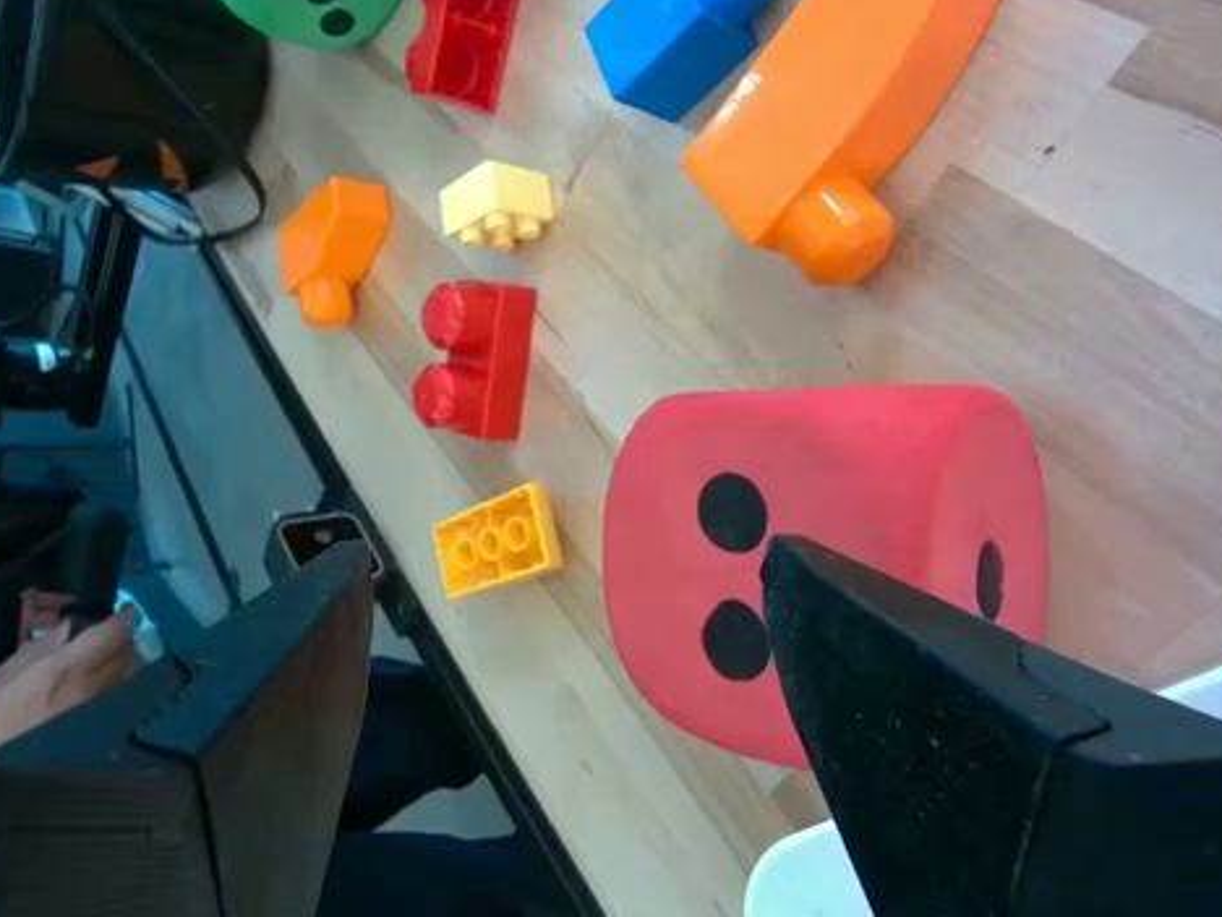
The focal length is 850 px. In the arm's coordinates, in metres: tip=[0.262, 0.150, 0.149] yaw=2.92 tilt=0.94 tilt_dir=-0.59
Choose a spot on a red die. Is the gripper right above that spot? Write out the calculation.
Red die: at (865, 484)
Where the gripper would land: (920, 523)
Gap right in the image ~ -0.009 m
Gap up in the image ~ 0.007 m
Image right, in the arm's axes = (cos(yaw), sin(yaw)) = (cos(2.92), sin(2.92)) = (-0.976, 0.220)
Image up, in the arm's axes = (-sin(yaw), cos(yaw)) = (-0.220, -0.976)
Move = gap right * image right + gap up * image up = -0.009 * (-0.976, 0.220) + 0.007 * (-0.220, -0.976) = (0.007, -0.009) m
Goal = tip + move = (0.262, 0.150) + (0.007, -0.009) = (0.269, 0.141) m
Distance to move = sqrt(0.007**2 + (-0.009)**2) = 0.011 m
Lined up (within 0.02 m)? 0.011 < 0.02, so yes
